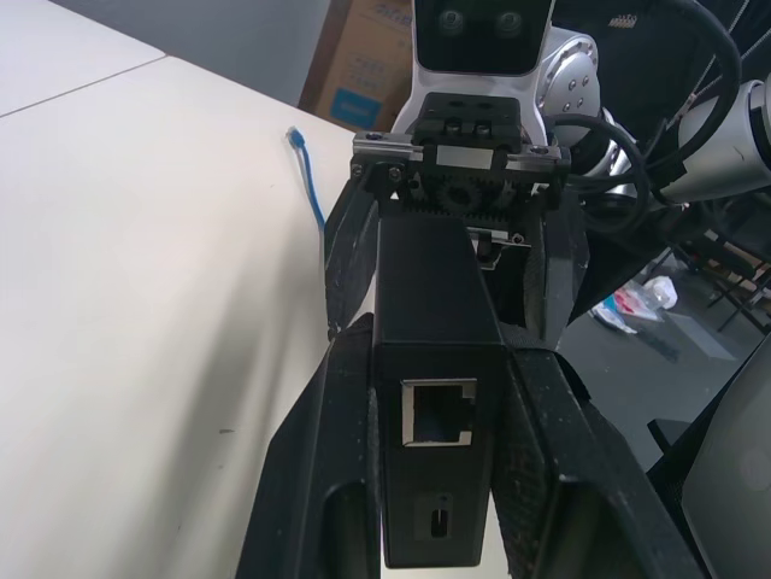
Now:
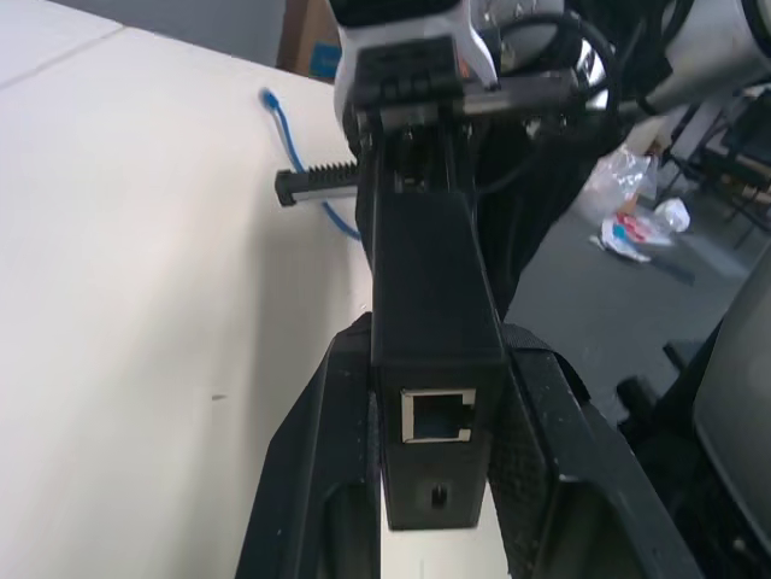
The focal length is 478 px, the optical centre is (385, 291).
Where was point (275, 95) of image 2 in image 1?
[301, 135]
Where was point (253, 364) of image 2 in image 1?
[261, 400]
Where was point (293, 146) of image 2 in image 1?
[313, 185]
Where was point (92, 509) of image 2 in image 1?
[90, 533]
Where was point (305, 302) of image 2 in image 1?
[315, 342]
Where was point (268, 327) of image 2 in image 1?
[278, 364]
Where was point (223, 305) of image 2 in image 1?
[237, 337]
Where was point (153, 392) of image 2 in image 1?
[162, 418]
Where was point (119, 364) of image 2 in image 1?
[132, 386]
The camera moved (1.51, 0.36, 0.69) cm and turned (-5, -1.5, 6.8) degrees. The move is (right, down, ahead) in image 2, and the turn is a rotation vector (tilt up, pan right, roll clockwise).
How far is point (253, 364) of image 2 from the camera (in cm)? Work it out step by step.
In image 1: (261, 400)
Lens distortion: small
Corrected for the turn = (261, 400) rotated by (5, 1.5, -6.8) degrees = (287, 369)
Disparity in x = 287 - 253 = 34 px
Pixels from centre = 287 - 385 = -98 px
Depth = (focal length × move right - pixels from centre × move ahead) / disparity = (478 × 1.51 - (-98) × 0.69) / 34 = (721.78 - (-67.62)) / 34 = 789.4 / 34 = 23.2 cm
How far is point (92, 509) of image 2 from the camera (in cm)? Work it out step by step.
In image 1: (90, 533)
Lens distortion: small
Corrected for the turn = (90, 533) rotated by (5, 1.5, -6.8) degrees = (145, 510)
Disparity in x = 145 - 92 = 53 px
Pixels from centre = 145 - 385 = -240 px
Depth = (focal length × move right - pixels from centre × move ahead) / disparity = (478 × 1.51 - (-240) × 0.69) / 53 = (721.78 - (-165.6)) / 53 = 887.38 / 53 = 16.7 cm
